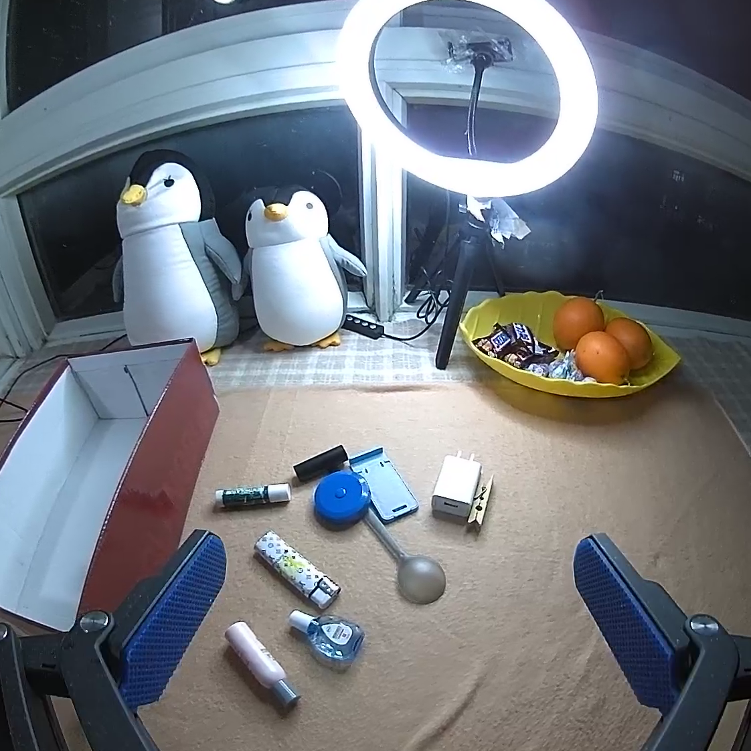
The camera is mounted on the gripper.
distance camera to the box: 0.339 m.
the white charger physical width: 0.036 m.
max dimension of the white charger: 0.053 m.
